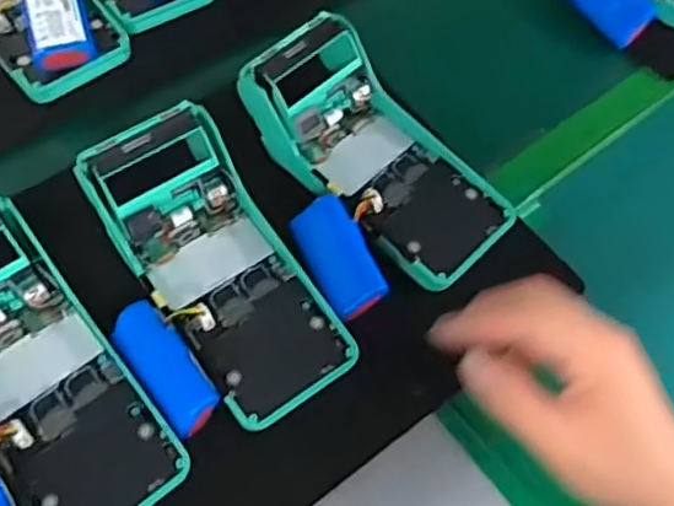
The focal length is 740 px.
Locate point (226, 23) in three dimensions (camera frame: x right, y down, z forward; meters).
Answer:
(-0.088, -0.183, 0.594)

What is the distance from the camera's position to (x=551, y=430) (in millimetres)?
331

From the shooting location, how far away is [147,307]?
0.388 m

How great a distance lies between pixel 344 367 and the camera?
39.0 cm

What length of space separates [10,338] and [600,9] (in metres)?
0.448

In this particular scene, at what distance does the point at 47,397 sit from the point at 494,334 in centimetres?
22.5

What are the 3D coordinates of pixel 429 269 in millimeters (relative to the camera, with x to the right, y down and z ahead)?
(52, 9, 418)

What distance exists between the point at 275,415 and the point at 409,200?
0.152 meters

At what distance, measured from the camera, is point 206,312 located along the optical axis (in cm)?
39.5

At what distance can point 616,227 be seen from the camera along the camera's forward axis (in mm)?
1082

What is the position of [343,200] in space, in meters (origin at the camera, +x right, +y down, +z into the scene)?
(0.004, -0.030, 0.430)

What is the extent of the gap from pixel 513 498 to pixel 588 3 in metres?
0.355

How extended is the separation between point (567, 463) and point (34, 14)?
40.2cm

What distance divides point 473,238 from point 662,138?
0.680 metres

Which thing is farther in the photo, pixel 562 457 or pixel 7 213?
pixel 7 213

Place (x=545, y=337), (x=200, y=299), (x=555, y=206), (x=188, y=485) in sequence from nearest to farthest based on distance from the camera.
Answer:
(x=545, y=337) → (x=188, y=485) → (x=200, y=299) → (x=555, y=206)

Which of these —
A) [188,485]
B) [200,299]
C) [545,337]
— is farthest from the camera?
[200,299]

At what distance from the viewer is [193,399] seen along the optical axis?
0.370 m

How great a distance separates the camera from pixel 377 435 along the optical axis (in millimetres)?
409

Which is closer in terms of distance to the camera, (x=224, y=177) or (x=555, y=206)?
(x=224, y=177)

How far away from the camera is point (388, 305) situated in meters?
0.424

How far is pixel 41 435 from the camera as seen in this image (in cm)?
36.7

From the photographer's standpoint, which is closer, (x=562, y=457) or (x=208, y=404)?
(x=562, y=457)
